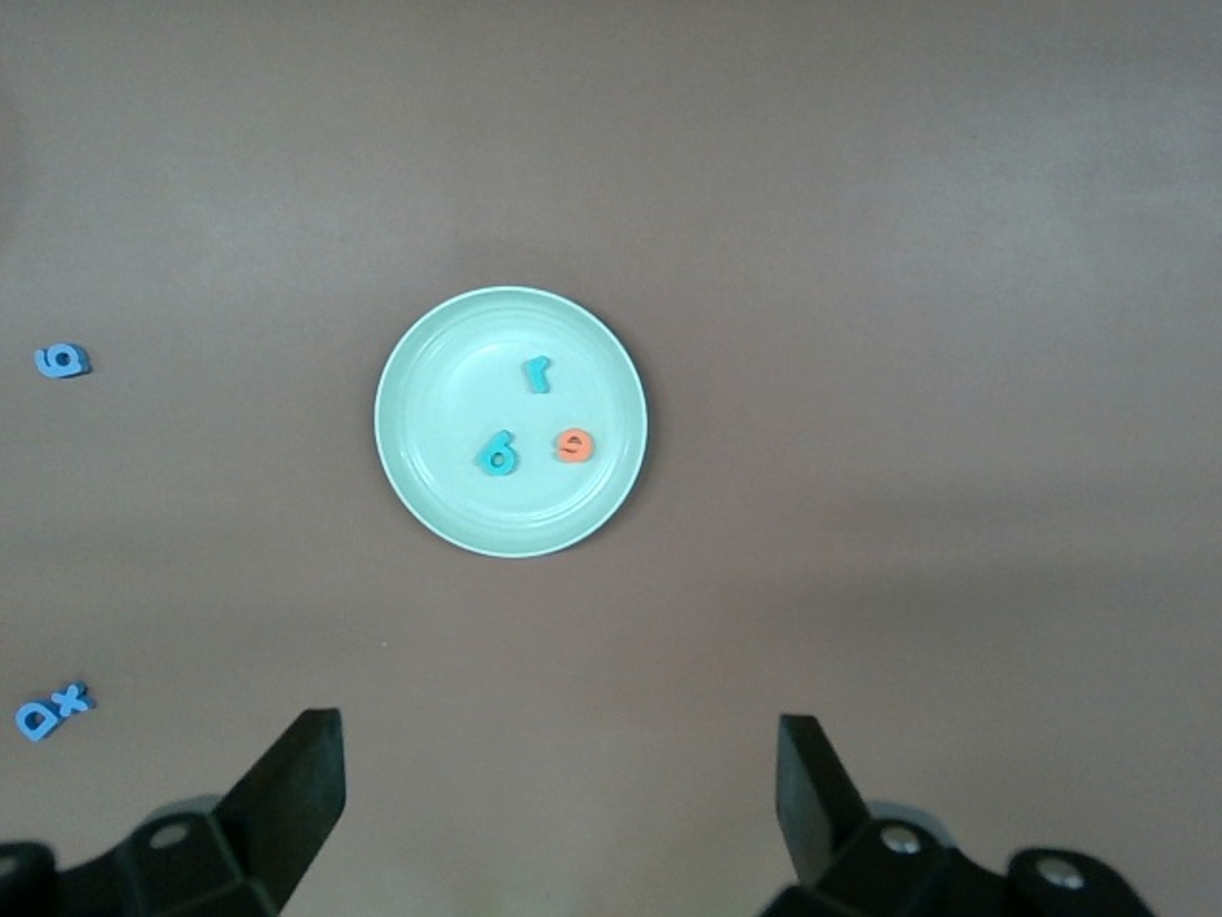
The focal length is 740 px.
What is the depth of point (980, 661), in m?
0.589
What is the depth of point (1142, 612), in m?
0.580
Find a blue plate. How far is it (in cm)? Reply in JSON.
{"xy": [503, 386], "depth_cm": 55.3}
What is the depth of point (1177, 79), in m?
0.514
